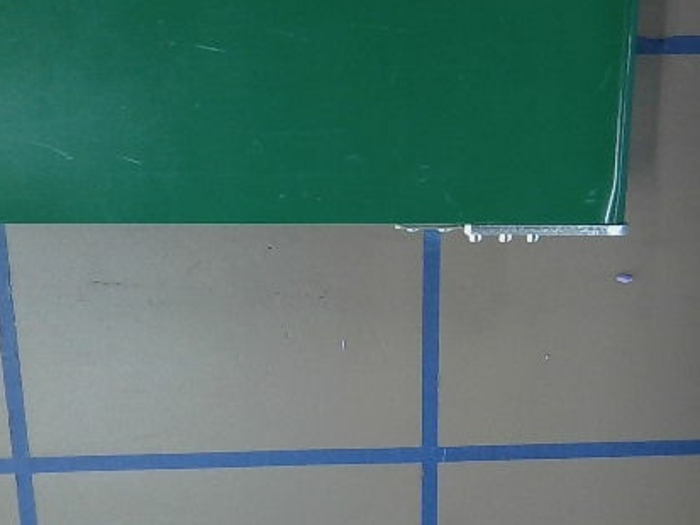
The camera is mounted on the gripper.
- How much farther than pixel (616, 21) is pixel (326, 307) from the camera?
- around 9.6 cm
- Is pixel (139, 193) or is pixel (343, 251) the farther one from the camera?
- pixel (343, 251)
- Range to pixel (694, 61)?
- around 42.6 cm
